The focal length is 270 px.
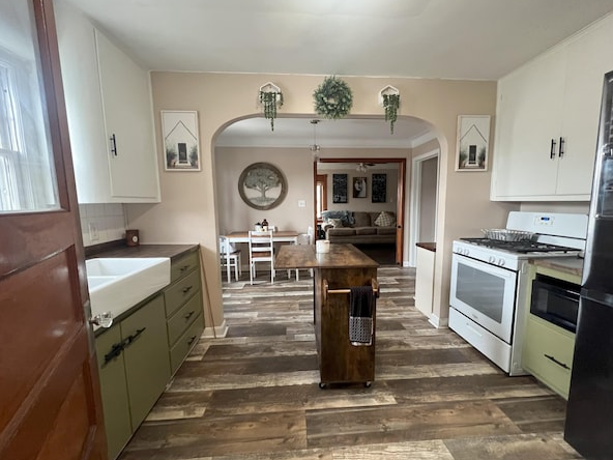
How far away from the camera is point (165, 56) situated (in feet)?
7.06

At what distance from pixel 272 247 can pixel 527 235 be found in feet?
10.6

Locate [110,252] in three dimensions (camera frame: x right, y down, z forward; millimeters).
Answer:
(-1510, 174, 2169)

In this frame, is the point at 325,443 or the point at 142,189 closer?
the point at 325,443

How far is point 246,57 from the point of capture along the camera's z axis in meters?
2.14

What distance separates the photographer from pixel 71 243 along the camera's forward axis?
79 cm

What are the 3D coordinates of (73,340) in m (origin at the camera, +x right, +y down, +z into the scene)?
(-0.61, 0.29, 0.74)

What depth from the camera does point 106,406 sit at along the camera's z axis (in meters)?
1.26

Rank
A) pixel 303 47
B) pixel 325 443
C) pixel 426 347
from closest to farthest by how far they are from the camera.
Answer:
pixel 325 443 < pixel 303 47 < pixel 426 347

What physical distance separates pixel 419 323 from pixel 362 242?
14.1 feet

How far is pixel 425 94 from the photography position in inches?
97.8

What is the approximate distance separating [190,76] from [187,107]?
0.84 ft

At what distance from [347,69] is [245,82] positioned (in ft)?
2.85

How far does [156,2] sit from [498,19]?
79.4 inches

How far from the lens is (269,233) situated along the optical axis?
4270mm

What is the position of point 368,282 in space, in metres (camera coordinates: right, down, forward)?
(0.40, 0.34, 1.76)

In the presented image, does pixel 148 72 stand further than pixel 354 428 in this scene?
Yes

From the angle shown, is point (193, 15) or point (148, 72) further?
point (148, 72)

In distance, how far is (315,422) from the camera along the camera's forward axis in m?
1.60

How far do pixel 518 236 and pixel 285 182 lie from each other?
3545mm

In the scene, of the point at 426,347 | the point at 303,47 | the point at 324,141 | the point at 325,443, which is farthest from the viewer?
the point at 324,141

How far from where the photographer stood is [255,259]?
14.0 ft

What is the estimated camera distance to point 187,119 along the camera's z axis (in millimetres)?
2419
